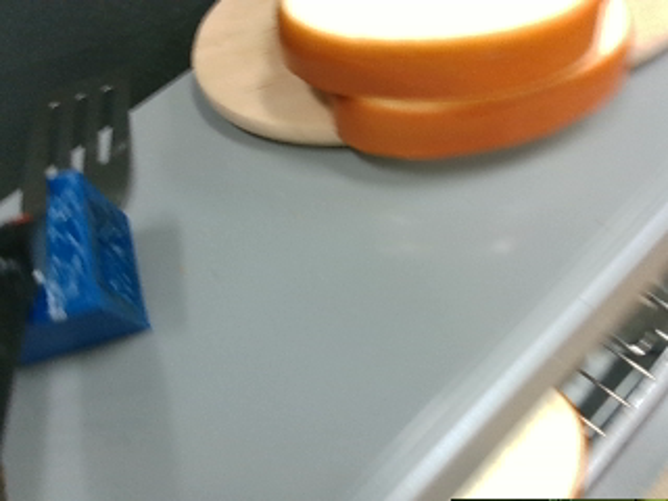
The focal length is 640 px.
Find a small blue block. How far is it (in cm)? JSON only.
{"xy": [88, 303], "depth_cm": 16.4}
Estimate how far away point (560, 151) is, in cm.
21.6
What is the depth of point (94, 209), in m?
0.186
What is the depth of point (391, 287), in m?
0.198
